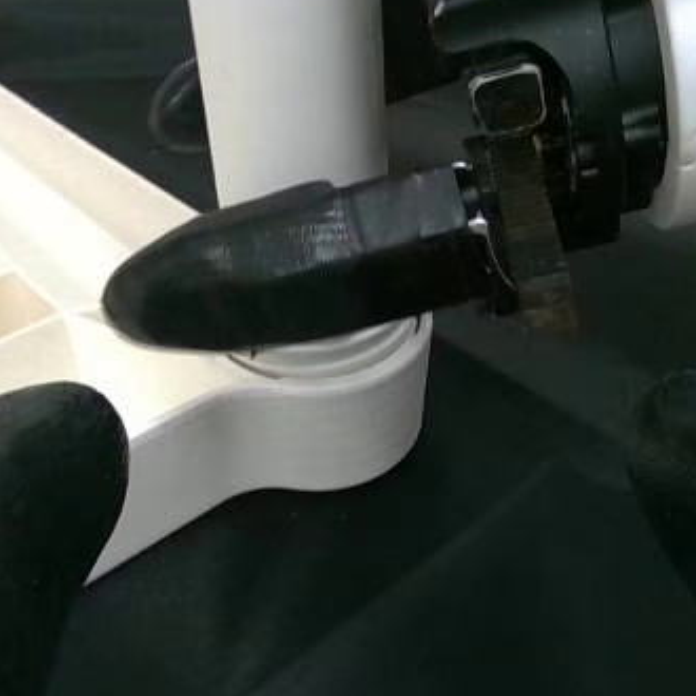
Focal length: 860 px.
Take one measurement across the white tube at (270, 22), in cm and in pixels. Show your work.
True span ~ 3.4 cm
Edges: (194, 30), (379, 11)
Span in the image = sqrt((379 - 194)**2 + (30 - 11)**2) = 186 px
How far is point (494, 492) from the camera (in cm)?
21.0
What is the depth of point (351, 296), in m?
0.14
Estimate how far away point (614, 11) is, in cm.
13.4
